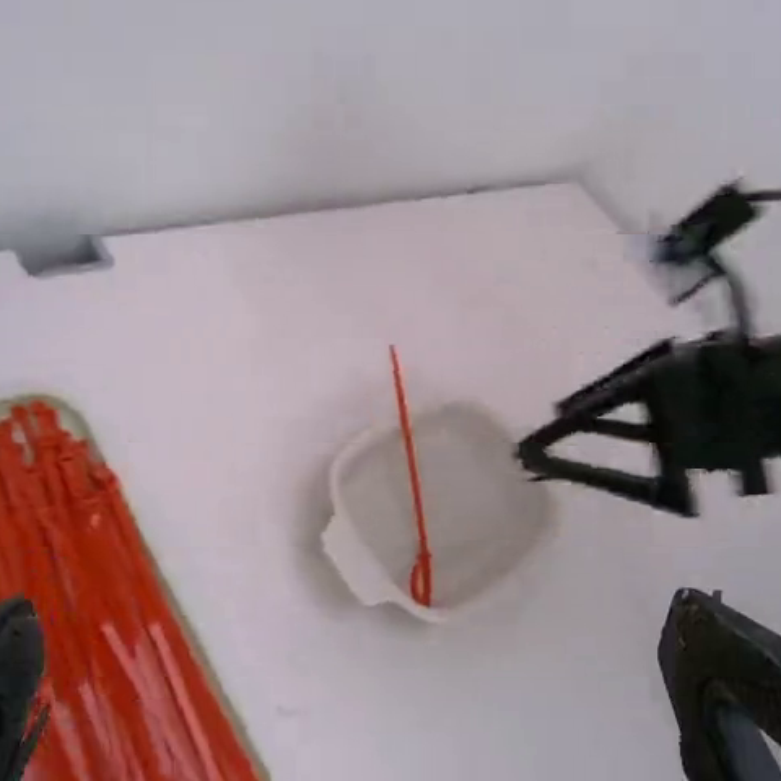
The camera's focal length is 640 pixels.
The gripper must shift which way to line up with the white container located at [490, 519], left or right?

right

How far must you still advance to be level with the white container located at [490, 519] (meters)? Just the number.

0.348

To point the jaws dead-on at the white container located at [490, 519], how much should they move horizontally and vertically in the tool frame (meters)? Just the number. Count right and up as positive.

[0.113, -0.243]

